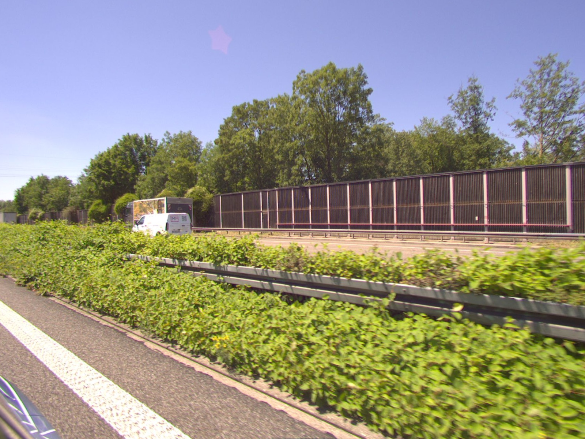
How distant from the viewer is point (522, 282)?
9.87 feet

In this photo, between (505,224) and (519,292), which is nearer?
(519,292)

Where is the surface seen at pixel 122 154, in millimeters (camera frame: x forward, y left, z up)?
(63485, 28979, 10680)

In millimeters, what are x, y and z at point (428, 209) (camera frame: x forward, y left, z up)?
(23704, -8974, 646)

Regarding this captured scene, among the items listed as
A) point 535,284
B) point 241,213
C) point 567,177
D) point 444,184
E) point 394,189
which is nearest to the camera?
point 535,284

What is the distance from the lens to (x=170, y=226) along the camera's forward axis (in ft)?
74.5

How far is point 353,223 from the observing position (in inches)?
1097

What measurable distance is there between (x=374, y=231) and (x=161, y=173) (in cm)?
4355

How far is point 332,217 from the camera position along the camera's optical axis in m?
29.3

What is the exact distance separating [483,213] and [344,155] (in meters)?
13.5

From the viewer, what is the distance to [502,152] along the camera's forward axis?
25.1 metres

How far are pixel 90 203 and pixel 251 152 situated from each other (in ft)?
140

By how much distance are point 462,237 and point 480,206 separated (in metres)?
2.17

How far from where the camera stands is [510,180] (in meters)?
20.3

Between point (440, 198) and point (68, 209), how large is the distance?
7770cm

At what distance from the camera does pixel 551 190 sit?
19.0 metres

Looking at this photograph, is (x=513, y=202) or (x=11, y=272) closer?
(x=11, y=272)

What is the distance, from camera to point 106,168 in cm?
6497

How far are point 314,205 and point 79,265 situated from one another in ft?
74.2

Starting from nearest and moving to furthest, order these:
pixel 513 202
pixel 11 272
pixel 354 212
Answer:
pixel 11 272 → pixel 513 202 → pixel 354 212

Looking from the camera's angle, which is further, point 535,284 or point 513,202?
point 513,202

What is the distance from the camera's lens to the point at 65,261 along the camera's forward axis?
30.8 feet

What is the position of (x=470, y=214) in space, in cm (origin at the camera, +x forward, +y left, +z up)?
(2185, -1087, 28)
